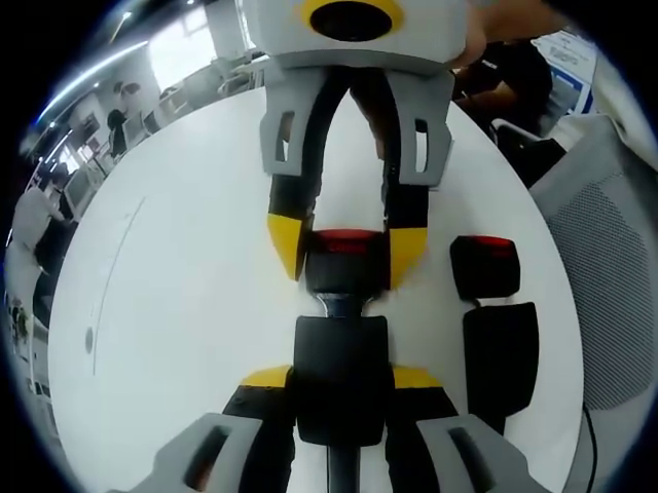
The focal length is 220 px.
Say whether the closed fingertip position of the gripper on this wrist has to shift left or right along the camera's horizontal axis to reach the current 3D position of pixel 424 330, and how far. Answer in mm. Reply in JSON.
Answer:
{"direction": "right", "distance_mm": 53}

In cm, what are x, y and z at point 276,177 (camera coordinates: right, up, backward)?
(-3.5, 4.7, -11.1)

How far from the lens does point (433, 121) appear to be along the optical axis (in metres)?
0.083

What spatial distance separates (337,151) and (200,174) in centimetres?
19.1

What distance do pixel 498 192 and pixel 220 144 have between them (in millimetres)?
400

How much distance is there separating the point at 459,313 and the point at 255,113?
1.500 feet

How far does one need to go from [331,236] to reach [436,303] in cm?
8.5

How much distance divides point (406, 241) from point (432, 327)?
6.2 centimetres

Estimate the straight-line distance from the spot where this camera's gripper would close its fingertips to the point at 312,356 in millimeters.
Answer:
26

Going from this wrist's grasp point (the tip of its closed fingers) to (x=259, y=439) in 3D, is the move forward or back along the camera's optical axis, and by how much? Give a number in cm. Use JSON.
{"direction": "back", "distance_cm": 6.9}

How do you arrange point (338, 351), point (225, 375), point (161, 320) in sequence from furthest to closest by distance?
point (161, 320) > point (225, 375) > point (338, 351)

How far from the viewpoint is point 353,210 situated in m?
0.183

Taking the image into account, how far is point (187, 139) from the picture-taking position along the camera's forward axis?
1.096 ft

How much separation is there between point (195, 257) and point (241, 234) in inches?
2.02

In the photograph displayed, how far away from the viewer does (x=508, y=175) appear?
0.667 ft

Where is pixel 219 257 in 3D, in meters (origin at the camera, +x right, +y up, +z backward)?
(-0.104, 0.004, -0.170)

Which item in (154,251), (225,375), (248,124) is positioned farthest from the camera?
(248,124)

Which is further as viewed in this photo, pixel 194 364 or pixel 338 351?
pixel 194 364

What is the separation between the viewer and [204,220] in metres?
0.195

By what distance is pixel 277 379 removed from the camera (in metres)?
0.087

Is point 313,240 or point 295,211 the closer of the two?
point 295,211

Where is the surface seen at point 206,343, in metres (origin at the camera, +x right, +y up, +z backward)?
(-0.101, -0.062, -0.135)

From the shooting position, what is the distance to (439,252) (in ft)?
0.518

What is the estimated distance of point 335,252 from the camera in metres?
0.134

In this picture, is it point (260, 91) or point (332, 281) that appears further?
point (260, 91)

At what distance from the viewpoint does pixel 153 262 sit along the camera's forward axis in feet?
0.578

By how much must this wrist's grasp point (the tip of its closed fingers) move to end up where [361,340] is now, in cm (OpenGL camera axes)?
(0.8, 2.0, 1.3)
